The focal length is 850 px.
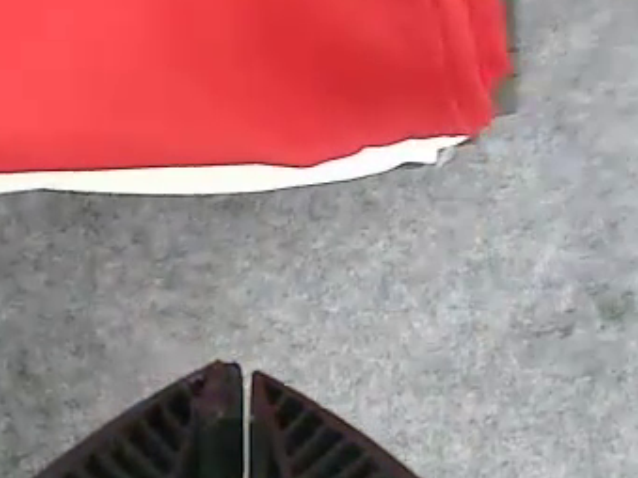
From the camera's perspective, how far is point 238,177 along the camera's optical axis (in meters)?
0.22

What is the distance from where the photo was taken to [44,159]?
0.18m

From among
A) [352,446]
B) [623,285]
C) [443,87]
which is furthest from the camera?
[623,285]

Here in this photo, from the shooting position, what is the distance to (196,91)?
18.2 cm

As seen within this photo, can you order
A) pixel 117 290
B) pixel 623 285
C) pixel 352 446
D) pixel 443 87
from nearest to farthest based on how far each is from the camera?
pixel 352 446
pixel 443 87
pixel 117 290
pixel 623 285

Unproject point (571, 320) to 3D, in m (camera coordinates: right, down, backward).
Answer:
(0.086, 0.028, -0.292)

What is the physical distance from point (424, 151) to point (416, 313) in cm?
7.0

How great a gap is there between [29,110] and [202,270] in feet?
0.31

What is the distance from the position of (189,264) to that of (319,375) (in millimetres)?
57

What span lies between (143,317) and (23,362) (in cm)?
3.9

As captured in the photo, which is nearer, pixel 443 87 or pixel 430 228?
pixel 443 87

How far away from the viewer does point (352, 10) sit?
0.17 meters

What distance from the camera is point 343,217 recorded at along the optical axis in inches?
10.58

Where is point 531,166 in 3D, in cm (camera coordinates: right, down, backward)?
(6.9, -2.3, -27.7)

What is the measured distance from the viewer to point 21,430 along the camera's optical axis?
263mm

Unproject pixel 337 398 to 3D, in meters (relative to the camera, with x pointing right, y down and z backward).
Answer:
(0.006, 0.053, -0.282)

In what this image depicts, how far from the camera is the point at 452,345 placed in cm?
28.5

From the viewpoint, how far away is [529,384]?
11.58 inches

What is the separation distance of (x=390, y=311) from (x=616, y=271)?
0.261 ft

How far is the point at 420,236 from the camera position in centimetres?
27.5

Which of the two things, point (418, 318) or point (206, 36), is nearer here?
point (206, 36)

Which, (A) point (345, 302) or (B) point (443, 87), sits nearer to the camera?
(B) point (443, 87)

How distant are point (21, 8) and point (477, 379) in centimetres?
18.8
